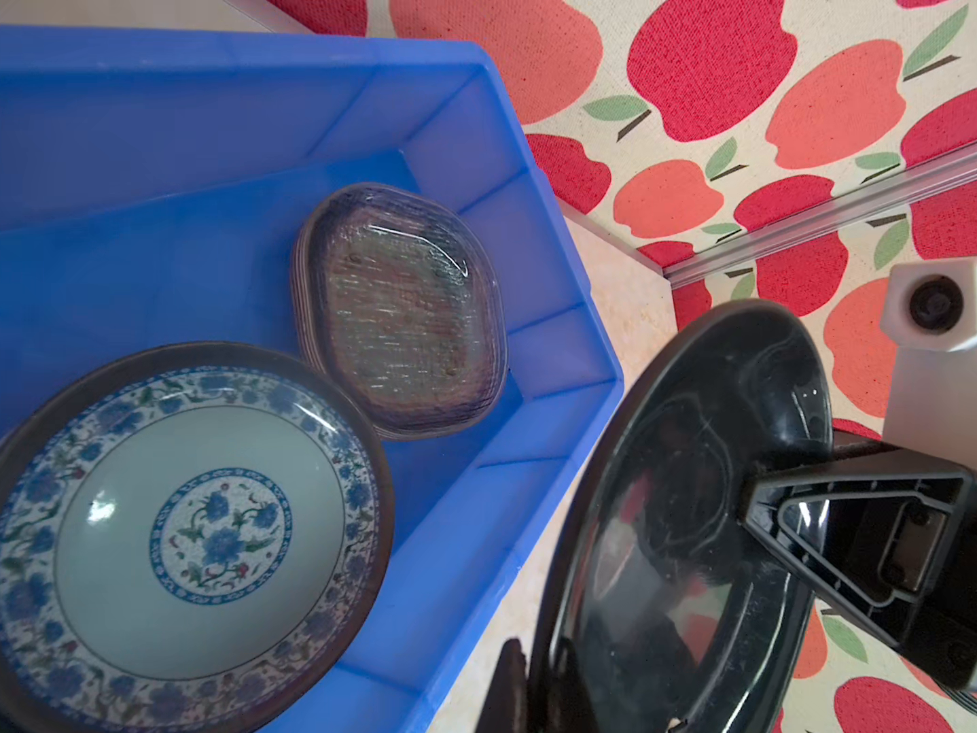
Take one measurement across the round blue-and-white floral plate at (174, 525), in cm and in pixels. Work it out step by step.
Real size ≈ 14.3 cm
Opposite edges: (39, 411), (291, 702)
Apparent size = √((291 - 39)² + (702 - 411)²) = 385 px
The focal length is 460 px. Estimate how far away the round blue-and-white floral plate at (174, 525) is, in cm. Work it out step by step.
Distance = focal length · real size / apparent size = 460 · 14.3 / 385 = 17.1 cm
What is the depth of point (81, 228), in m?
0.196
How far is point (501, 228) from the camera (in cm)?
33.7
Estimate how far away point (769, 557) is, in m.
0.177
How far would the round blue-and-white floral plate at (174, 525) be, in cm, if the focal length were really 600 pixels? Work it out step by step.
Distance = focal length · real size / apparent size = 600 · 14.3 / 385 = 22.3 cm
